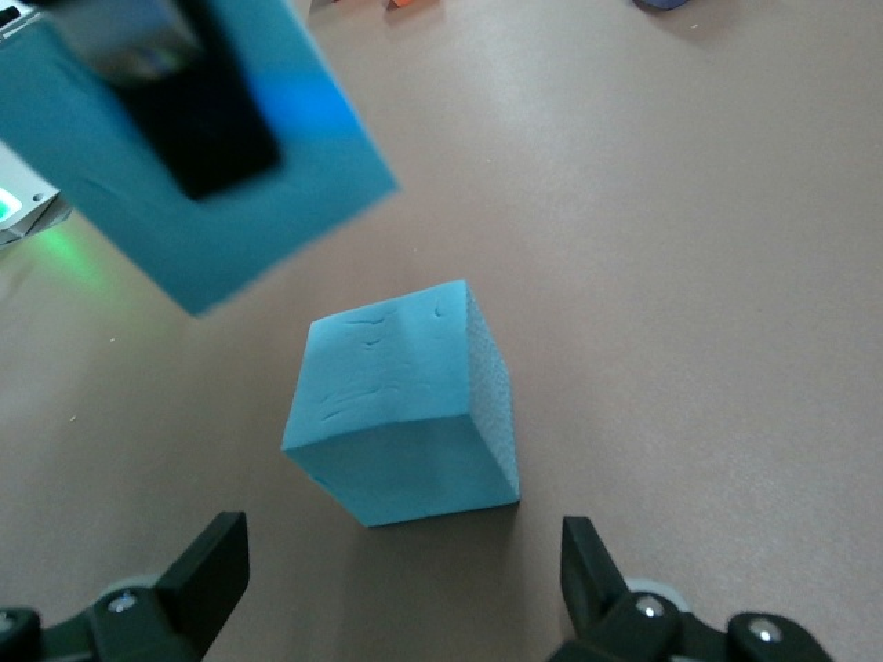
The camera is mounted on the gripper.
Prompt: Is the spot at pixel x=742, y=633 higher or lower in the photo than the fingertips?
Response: lower

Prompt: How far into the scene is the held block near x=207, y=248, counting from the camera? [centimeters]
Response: 15.4 cm

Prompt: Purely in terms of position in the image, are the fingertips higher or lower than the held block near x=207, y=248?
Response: lower

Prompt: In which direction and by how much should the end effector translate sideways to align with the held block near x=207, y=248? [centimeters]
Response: left 5.8 cm

